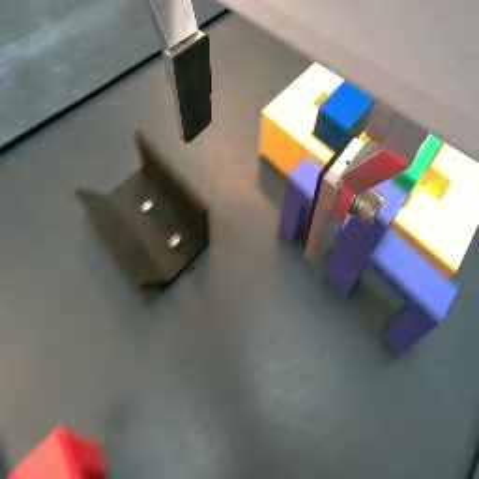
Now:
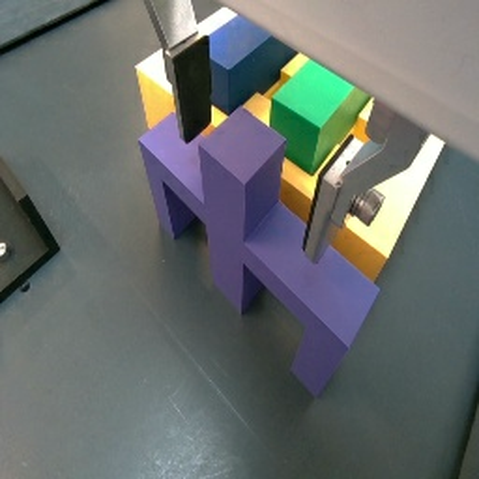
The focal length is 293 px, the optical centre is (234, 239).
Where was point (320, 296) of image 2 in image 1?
[421, 290]
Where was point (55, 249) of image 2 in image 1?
[207, 242]
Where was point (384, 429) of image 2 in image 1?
[444, 378]
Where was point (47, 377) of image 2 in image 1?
[220, 329]
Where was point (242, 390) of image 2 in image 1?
[350, 347]
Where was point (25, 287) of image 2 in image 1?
[191, 268]
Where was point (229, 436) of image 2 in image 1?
[345, 374]
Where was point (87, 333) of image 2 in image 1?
[241, 303]
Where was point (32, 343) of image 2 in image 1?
[205, 307]
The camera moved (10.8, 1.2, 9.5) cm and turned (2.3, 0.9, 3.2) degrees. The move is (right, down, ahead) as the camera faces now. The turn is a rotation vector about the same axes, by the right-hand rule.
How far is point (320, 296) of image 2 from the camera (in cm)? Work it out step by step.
Same point in image 1: (421, 290)
Lens distortion: small, but non-square pixels can throw off triangulation
Depth by eye ≈ 14.0 cm
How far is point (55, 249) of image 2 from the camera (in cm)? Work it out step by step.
Same point in image 1: (207, 242)
Lens distortion: small
Corrected for the turn = (207, 242) rotated by (-2.3, -0.9, -3.2) degrees = (203, 255)
Disparity in x = 203 − 55 = 148 px
Pixels from centre = 203 − 234 = -31 px
Depth = (focal length × move right − pixels from centre × move ahead) ÷ disparity = (293 × 10.8 − (-31) × 9.5) ÷ 148 = (3164.4 − (-294.5)) ÷ 148 = 3458.9 ÷ 148 = 23.4 cm
